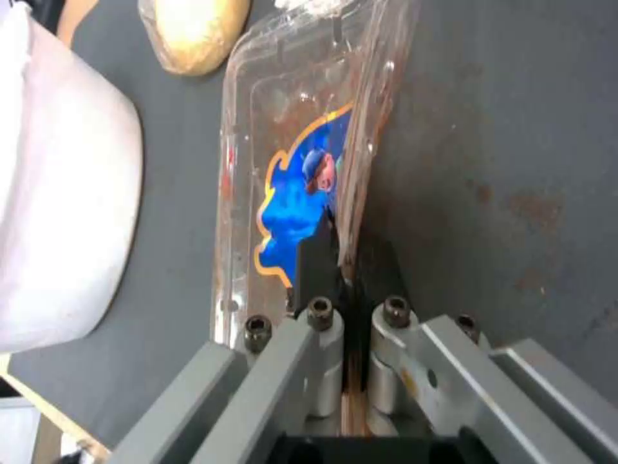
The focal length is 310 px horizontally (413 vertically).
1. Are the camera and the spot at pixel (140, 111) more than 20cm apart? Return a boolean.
True
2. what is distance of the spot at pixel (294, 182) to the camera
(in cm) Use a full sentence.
Looking through the camera, the spot at pixel (294, 182) is about 15.4cm away.
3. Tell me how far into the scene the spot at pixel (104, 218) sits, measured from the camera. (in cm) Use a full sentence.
Relative to the camera, the spot at pixel (104, 218) sits at a depth of 23.4cm.
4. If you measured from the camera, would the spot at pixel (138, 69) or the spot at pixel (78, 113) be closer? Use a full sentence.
Of the spot at pixel (138, 69) and the spot at pixel (78, 113), the lower depth value goes to the spot at pixel (78, 113).
